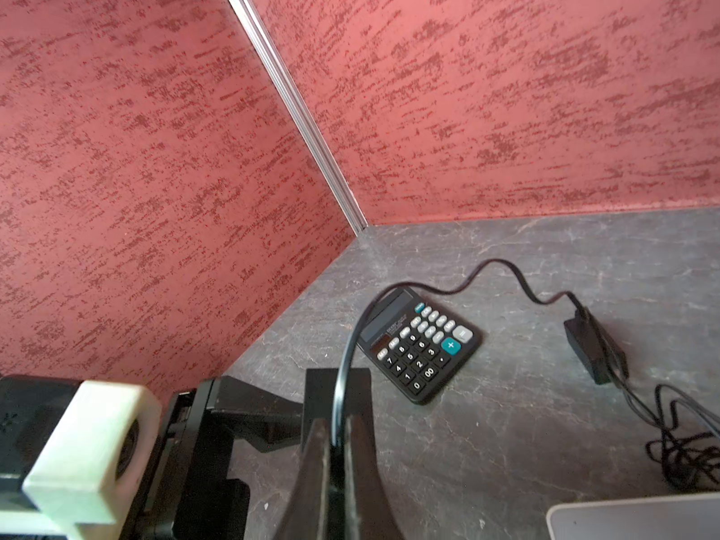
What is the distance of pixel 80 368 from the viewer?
531 mm

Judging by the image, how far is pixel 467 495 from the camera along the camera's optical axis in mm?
285

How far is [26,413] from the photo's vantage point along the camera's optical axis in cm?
8.3

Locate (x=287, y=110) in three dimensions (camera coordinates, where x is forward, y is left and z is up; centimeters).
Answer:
(75.7, 19.0, 38.5)

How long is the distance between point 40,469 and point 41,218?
0.64m

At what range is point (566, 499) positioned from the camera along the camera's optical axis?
10.09 inches

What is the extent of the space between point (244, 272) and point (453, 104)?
1.808 ft

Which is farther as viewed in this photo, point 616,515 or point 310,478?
point 616,515

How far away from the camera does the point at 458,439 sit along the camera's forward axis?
1.065ft

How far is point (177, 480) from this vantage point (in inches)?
5.50

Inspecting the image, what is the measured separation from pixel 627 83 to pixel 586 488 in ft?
1.35

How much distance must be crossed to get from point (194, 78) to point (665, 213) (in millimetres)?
832

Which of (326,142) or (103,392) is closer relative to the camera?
(103,392)

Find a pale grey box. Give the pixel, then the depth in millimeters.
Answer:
(653,516), 209 millimeters

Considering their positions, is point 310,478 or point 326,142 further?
point 326,142

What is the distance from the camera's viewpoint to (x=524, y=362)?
35.6 cm

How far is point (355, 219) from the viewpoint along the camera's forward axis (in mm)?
901

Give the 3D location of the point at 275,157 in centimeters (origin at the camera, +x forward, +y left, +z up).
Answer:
(74.7, 21.7, 26.8)
